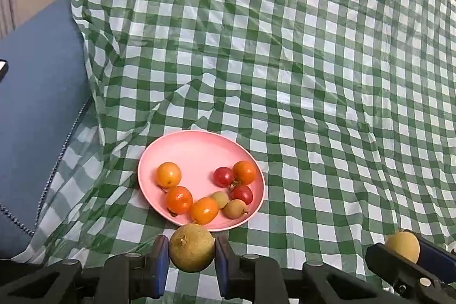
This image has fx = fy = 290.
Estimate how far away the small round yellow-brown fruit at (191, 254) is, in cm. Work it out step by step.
True span ≈ 2.2 cm
Opposite edges: (191, 223), (191, 272)
Apparent span = 272 − 223 = 49 px
Depth = focal length × true span ÷ apparent span = 290 × 2.2 ÷ 49 = 13.0 cm
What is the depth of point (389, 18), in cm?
61.3
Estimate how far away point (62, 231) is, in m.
0.346
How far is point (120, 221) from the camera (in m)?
0.396
